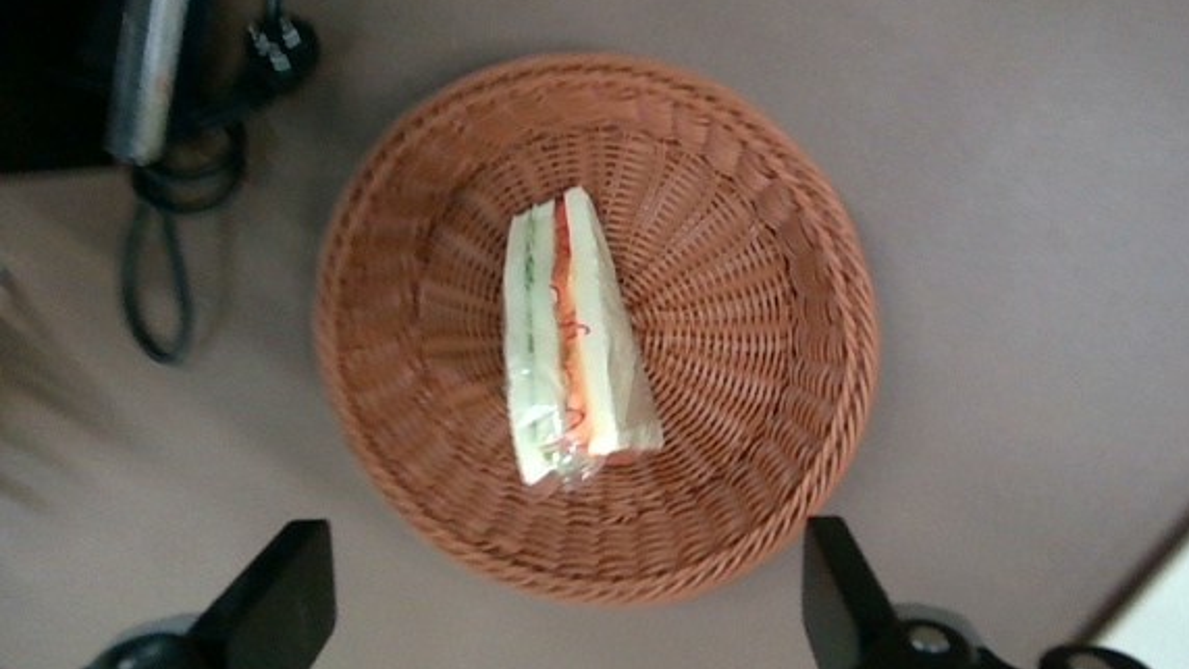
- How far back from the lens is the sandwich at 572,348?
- Depth: 371mm.
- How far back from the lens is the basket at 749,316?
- Depth: 441mm.
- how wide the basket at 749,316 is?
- 292mm wide.
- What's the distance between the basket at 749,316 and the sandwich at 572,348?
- Best guess: 113mm.
